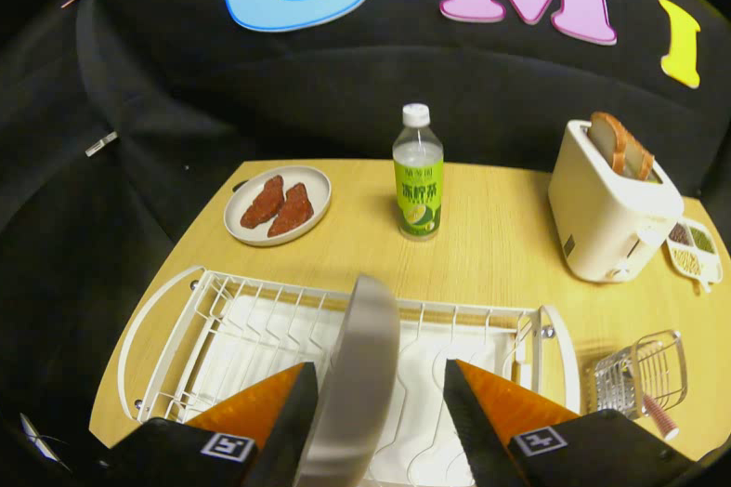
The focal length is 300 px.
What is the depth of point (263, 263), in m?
0.426
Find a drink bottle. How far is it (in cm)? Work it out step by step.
Position in the image: (419, 172)
Edge pixels: (395, 172), (443, 168)
Size in the image = sqrt((443 - 395)^2 + (172 - 168)^2) = 48 px
True size: about 5.5 cm
Depth = focal length * true size / size in the image = 300 * 5.5 / 48 = 34.4 cm
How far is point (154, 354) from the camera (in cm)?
31.1
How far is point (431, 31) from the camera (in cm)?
37.3
